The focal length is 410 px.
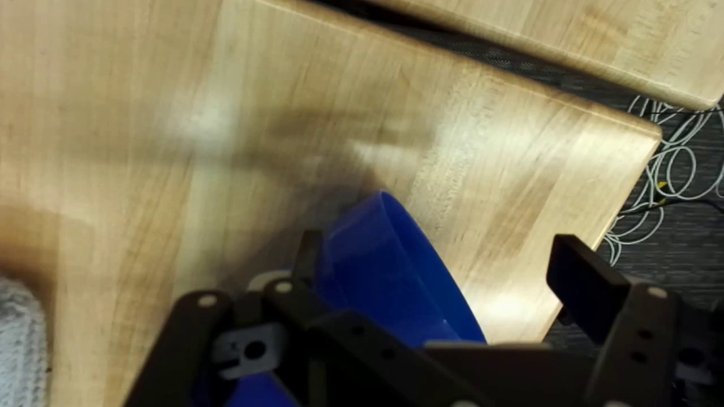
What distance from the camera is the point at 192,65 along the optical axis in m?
0.18

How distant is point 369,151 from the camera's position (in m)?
0.20

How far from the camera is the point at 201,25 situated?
0.17 metres

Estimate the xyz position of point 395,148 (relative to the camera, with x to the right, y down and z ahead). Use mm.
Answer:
(16, -27, 206)

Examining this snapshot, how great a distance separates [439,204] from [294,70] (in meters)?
0.10

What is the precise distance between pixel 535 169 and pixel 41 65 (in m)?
0.23

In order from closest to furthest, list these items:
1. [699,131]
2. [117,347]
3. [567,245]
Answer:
[567,245] < [117,347] < [699,131]

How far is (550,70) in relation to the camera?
20.6 cm

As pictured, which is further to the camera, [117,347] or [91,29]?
[117,347]

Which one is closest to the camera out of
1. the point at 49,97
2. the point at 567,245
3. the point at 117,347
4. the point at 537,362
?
the point at 537,362

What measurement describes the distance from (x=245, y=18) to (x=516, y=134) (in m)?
0.14

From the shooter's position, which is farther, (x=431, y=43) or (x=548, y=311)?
(x=548, y=311)

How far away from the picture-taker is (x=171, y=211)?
0.20 metres

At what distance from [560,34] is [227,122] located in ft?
0.53

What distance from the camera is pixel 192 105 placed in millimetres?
185

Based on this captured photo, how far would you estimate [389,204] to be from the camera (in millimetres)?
191

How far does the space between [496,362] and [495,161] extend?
145mm

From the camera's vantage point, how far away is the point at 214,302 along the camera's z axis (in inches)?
4.09

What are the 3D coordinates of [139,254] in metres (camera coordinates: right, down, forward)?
(-0.113, 0.026, 0.209)

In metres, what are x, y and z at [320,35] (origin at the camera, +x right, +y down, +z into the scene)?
(-0.018, -0.073, 0.180)

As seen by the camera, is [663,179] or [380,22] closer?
[380,22]

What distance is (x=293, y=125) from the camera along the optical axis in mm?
195

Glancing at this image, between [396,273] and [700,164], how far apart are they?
1830mm
